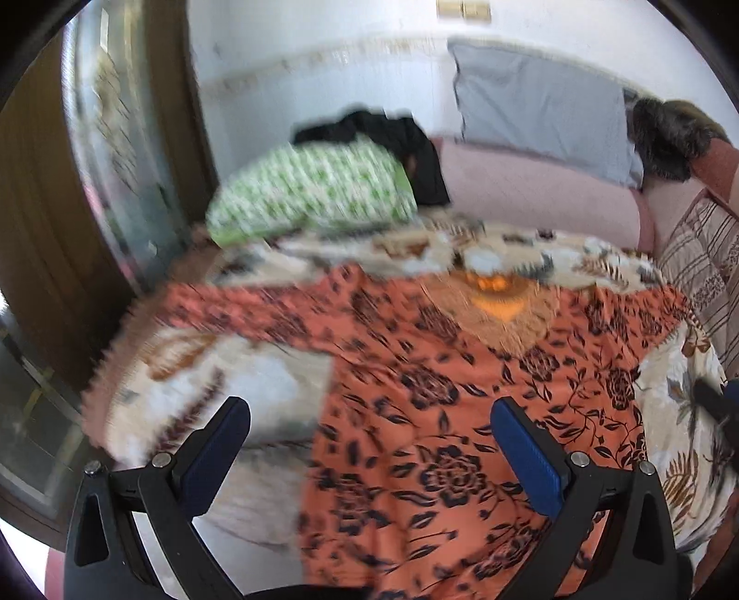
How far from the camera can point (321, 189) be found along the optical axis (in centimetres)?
56.7

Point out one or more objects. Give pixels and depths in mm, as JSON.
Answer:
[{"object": "floral blanket", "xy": [185, 369], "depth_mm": 381}]

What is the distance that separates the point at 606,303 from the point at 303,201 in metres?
0.652

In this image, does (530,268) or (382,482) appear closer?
(382,482)

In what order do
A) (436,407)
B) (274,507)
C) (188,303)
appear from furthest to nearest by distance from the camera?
(188,303), (436,407), (274,507)

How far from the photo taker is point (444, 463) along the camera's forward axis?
26.6cm

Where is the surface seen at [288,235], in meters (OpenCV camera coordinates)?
(-0.191, -0.198, 0.644)

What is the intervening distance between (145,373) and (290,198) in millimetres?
467

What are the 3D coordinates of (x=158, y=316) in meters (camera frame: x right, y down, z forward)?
(-0.442, -0.002, 0.479)

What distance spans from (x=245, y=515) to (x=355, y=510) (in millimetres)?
132

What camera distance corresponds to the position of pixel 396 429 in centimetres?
29.9

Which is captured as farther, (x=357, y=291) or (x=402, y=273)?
(x=402, y=273)

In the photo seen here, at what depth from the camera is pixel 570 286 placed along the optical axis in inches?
18.35

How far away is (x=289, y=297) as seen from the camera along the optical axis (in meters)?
0.485

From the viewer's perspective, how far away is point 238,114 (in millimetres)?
876

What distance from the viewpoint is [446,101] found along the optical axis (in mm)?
696

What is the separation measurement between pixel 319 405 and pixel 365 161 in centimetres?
51.9

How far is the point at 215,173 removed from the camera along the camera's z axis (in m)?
1.006
